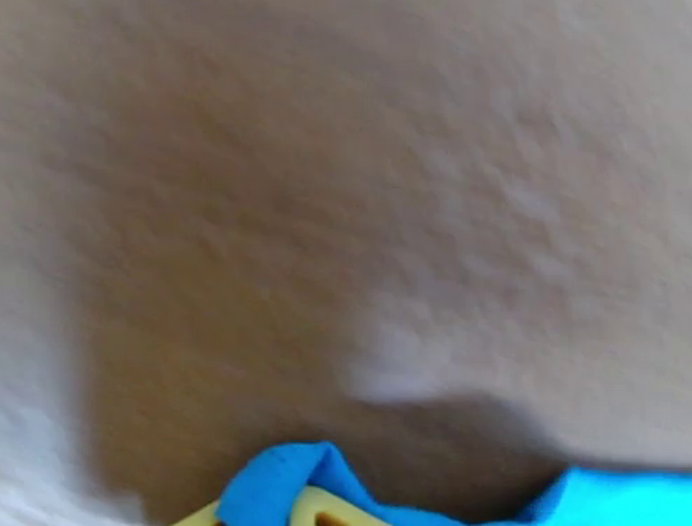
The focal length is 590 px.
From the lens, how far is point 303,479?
0.084 metres

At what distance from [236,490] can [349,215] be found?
4.4cm

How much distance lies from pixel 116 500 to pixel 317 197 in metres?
0.061

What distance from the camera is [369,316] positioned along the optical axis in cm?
8.9

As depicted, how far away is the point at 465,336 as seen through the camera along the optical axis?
0.095 meters

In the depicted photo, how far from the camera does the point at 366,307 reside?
0.089 meters

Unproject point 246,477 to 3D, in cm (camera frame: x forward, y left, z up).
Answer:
(8.4, 1.4, -3.3)

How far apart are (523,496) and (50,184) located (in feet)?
0.340

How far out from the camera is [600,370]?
105 mm

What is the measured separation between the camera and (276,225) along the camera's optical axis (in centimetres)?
8.2

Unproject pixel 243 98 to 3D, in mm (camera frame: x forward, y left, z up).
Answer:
(76, 14, 22)

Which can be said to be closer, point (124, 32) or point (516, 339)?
point (124, 32)

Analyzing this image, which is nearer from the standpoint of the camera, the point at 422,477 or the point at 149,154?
the point at 149,154

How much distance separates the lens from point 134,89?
7.3cm

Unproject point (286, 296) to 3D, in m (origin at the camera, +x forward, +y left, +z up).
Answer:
(0.085, 0.009, -0.005)

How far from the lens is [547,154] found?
9.0 centimetres

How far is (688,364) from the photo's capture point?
0.113 m

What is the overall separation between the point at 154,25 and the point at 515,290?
6.9cm

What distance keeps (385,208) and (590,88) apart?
0.041m

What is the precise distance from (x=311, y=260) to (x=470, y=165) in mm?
28

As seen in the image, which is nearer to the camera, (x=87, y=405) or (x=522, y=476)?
(x=87, y=405)
